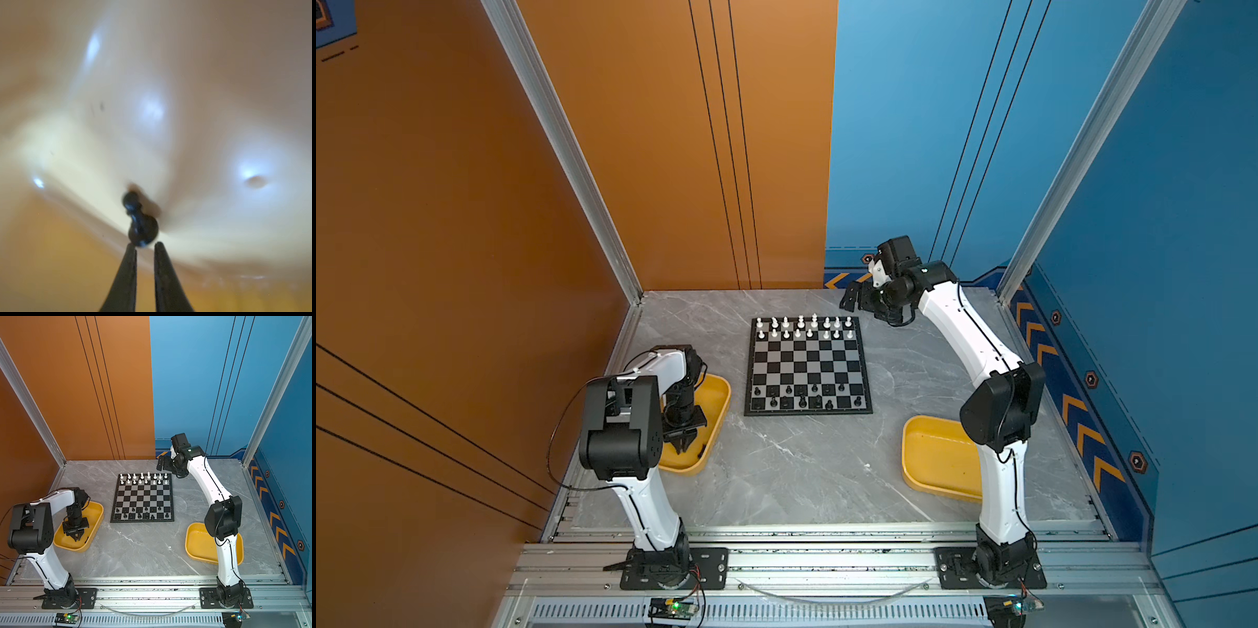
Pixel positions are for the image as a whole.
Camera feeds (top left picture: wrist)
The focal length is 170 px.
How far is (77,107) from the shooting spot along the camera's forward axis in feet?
0.213

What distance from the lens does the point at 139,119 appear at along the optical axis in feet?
0.201

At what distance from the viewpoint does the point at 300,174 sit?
0.192ft

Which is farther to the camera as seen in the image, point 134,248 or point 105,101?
point 134,248

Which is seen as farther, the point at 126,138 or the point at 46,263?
the point at 46,263

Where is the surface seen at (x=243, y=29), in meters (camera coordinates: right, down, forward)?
(0.019, -0.026, 0.040)

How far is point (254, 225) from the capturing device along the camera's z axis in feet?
0.266

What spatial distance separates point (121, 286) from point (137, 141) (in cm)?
5.1

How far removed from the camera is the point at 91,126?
6.9 cm

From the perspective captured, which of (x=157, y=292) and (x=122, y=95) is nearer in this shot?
(x=122, y=95)

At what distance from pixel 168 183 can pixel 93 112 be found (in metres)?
0.042

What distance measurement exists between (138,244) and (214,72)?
8.9 centimetres

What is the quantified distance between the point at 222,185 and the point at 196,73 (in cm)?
4.2

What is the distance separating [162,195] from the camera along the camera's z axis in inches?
3.34

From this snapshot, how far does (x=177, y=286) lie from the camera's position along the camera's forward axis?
0.219ft

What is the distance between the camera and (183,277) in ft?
0.475

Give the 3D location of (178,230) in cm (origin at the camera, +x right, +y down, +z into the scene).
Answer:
(1.3, 4.0, 10.1)
